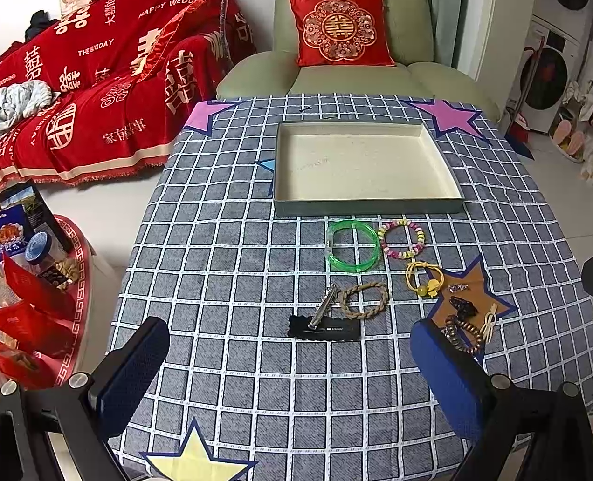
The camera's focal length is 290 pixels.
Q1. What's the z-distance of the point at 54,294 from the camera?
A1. I'd estimate 48.9 cm.

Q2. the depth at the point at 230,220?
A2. I'd estimate 41.0 cm.

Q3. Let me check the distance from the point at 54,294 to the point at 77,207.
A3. It's about 102.7 cm.

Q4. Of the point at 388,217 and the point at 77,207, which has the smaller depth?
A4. The point at 388,217 is in front.

